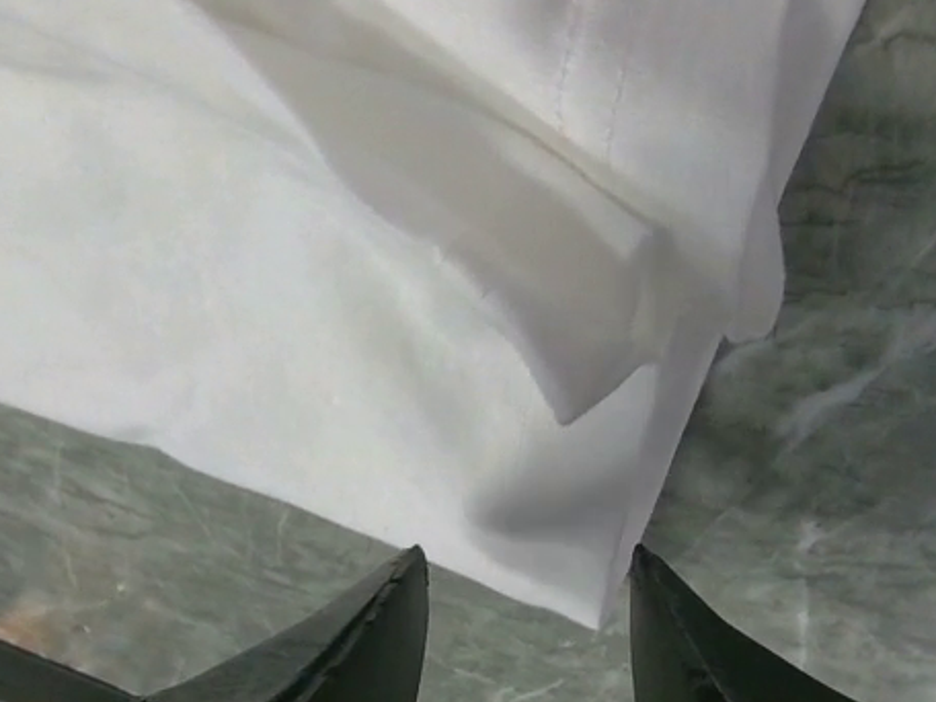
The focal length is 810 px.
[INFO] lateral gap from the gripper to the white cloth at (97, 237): left 8.3 centimetres
